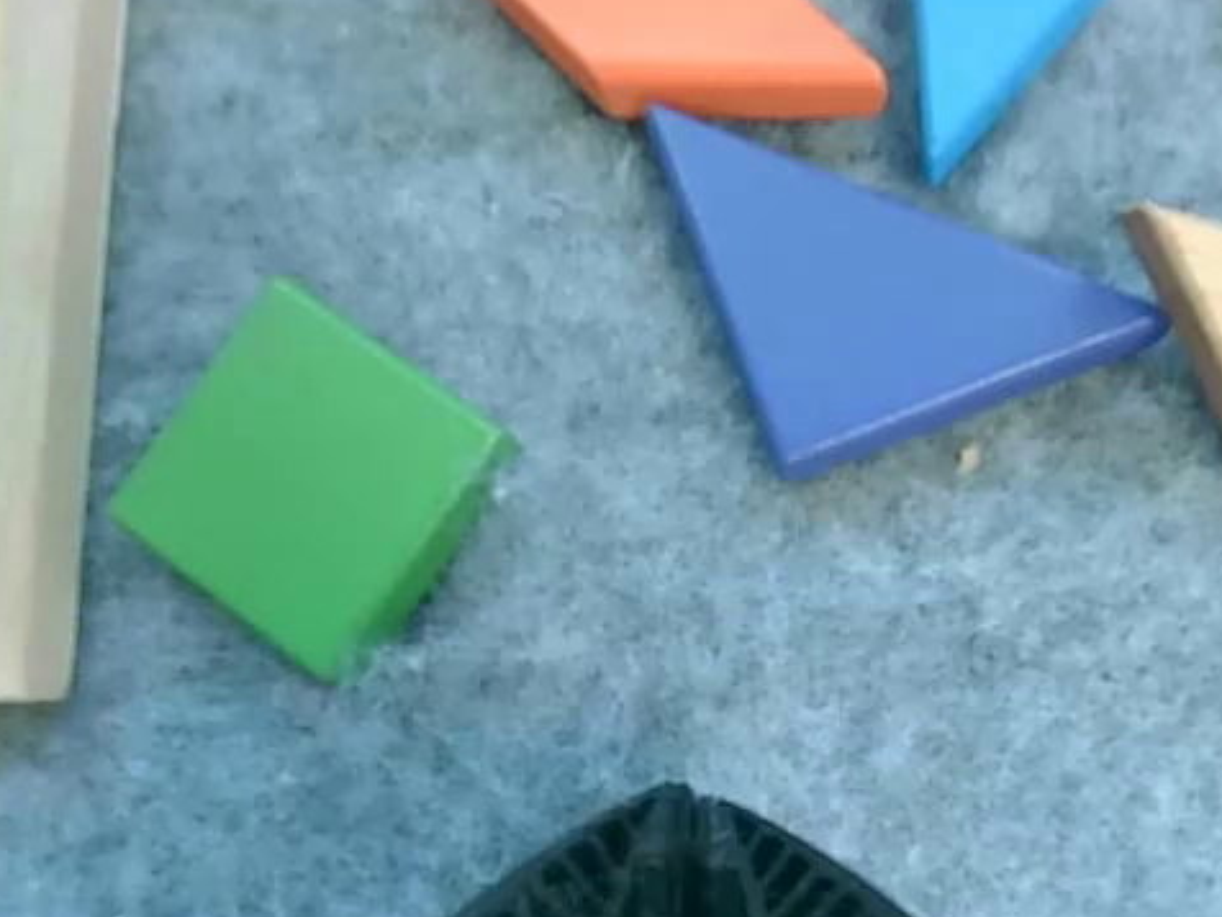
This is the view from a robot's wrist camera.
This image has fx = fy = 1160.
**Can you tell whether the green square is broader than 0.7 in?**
Yes.

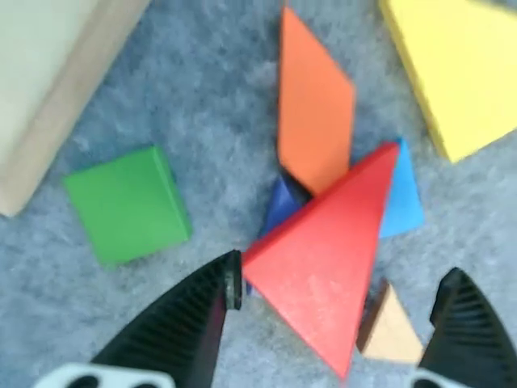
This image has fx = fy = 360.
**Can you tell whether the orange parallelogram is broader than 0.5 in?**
Yes.

